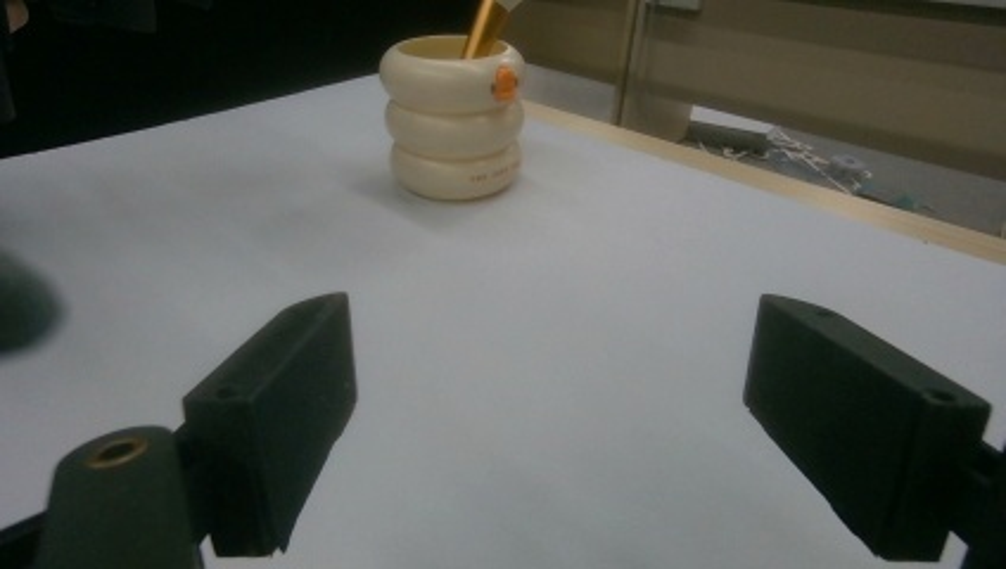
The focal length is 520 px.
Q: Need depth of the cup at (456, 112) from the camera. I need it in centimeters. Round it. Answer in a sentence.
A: In camera coordinates, the cup at (456, 112) has a depth of 34 centimeters.
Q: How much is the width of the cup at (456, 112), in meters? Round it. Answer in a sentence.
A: The physical width of the cup at (456, 112) comes out to 0.10 meters.
